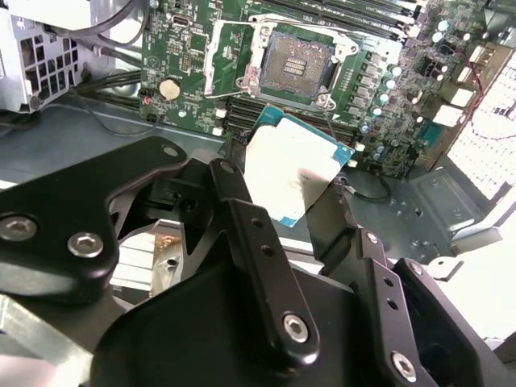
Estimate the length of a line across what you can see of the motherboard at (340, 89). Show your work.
Real size ≈ 31.4 cm
Edge pixels: (141, 89), (477, 89)
Apparent size = 477 − 141 = 336 px
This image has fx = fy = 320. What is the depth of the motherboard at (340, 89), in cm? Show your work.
Distance from the camera = focal length × real size / apparent size = 320 × 31.4 / 336 = 29.9 cm
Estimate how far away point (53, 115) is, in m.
0.303
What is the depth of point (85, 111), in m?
0.324
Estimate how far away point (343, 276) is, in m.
0.109
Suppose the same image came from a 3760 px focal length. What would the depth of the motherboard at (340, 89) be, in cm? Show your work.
Distance from the camera = focal length × real size / apparent size = 3760 × 31.4 / 336 = 351.4 cm
